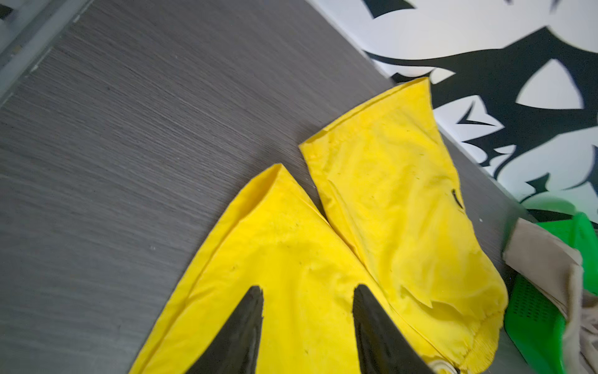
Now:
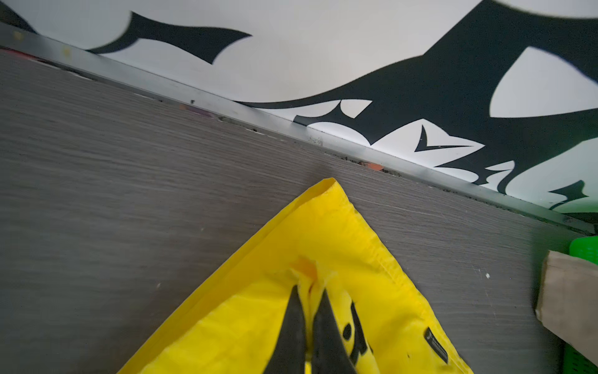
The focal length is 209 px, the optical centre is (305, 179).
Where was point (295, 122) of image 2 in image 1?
[392, 77]
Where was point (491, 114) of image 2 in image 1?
[516, 101]
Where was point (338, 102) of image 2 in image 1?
[432, 69]
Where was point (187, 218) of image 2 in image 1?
[340, 107]
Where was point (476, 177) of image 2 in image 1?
[484, 157]
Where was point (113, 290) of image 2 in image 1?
[304, 129]
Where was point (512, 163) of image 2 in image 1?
[513, 147]
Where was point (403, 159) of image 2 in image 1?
[444, 129]
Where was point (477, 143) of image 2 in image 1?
[500, 124]
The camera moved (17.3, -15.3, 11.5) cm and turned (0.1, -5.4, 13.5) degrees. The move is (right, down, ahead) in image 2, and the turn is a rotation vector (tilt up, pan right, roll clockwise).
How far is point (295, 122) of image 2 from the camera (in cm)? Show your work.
Match in image 1: (392, 77)
Lens distortion: small, but non-square pixels can throw off triangulation
Estimated depth ~ 28.0 cm
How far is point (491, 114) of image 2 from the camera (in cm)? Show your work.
Match in image 1: (516, 101)
Lens distortion: small
With the camera's turn undone = (516, 101) rotated by (-0.1, 5.4, -13.5) degrees = (532, 39)
Shift in y = 39 - 114 = -75 px
Pixels from centre = 39 - 179 = -140 px
Depth = (focal length * move down - pixels from centre * move ahead) / shift = (209 * (-15.3) - (-140) * 11.5) / (-75) = (-3197.7 - (-1610)) / (-75) = -1587.7 / (-75) = 21.2 cm
